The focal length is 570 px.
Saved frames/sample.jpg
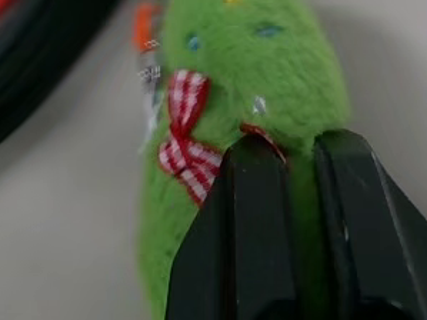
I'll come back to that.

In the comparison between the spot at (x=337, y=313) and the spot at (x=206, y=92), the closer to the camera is the spot at (x=337, y=313).
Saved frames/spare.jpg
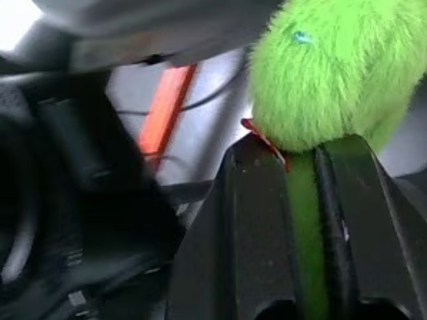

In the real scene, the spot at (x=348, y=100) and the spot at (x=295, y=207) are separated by 0.02 m, point to point.
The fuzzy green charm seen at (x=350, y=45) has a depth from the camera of 0.08 m.
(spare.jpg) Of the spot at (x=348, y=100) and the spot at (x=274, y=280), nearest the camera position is the spot at (x=274, y=280).
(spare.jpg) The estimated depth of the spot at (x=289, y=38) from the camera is 0.09 m.
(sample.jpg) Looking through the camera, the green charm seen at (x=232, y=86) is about 0.09 m away.
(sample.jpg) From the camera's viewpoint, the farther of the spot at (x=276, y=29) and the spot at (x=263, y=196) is the spot at (x=276, y=29).
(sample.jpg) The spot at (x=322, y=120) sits 0.09 m from the camera.
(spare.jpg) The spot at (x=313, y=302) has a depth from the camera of 0.07 m.
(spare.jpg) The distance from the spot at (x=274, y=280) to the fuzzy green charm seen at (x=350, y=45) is 0.04 m.
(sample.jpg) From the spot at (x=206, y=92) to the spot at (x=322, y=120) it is 0.02 m.
